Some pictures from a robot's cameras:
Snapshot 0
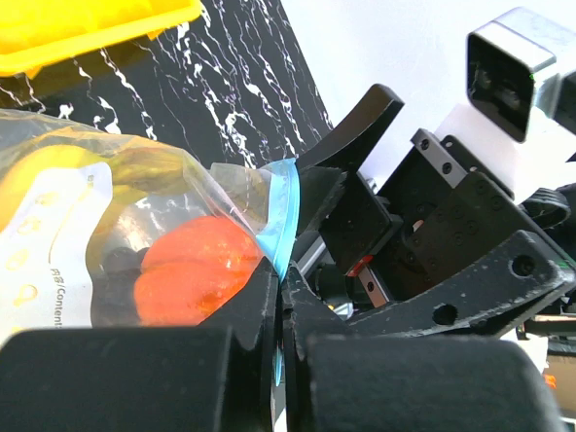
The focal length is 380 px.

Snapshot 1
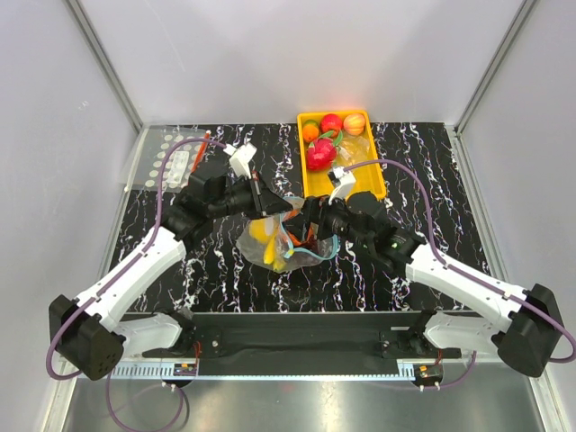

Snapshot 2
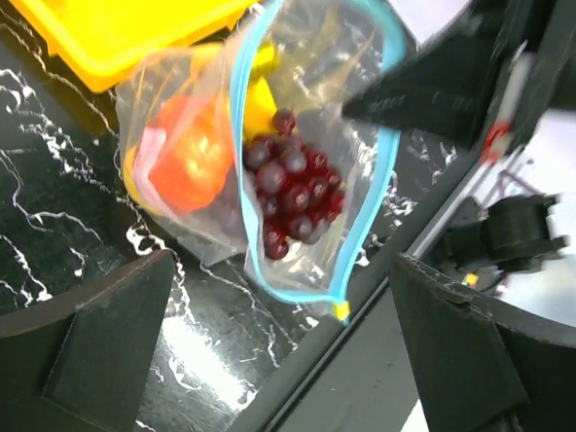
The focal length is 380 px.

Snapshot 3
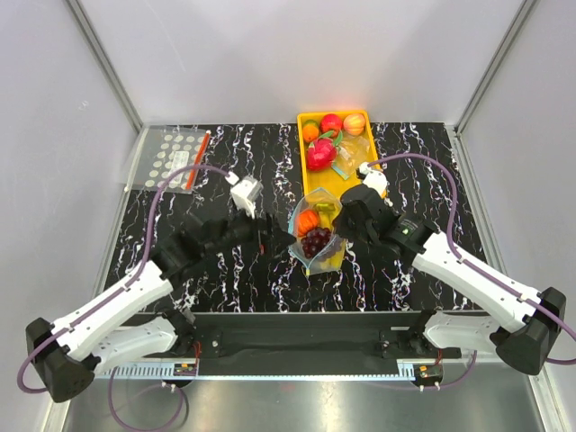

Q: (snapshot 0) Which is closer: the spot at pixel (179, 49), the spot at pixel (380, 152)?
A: the spot at pixel (179, 49)
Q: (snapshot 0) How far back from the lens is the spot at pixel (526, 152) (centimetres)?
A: ~16.2 cm
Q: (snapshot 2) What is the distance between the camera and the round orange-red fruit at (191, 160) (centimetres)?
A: ~23.9 cm
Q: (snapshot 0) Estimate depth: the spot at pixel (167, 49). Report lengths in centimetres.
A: ~46.0 cm
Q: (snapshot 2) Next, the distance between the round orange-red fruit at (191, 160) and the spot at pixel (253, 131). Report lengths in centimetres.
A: ~6.3 cm
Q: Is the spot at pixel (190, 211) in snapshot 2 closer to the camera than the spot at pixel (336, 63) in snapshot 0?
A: yep
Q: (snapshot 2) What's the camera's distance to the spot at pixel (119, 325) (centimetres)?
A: ~10.3 cm
